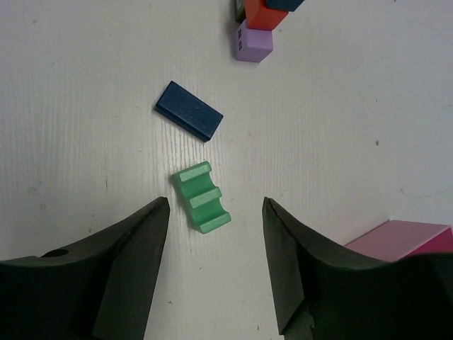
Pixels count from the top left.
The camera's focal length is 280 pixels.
> width of the blue block at pixel [178, 105]? No need to be exact. Tell me briefly.
Probably around 3 centimetres.
> will need to grip the green block at pixel [200, 195], how wide is it
No need to be exact. Tell me briefly.
Around 3 centimetres across.
> The blue block at pixel [178, 105] — depth? No need to be exact. Answer in a sentence.
It's roughly 26 centimetres from the lens.
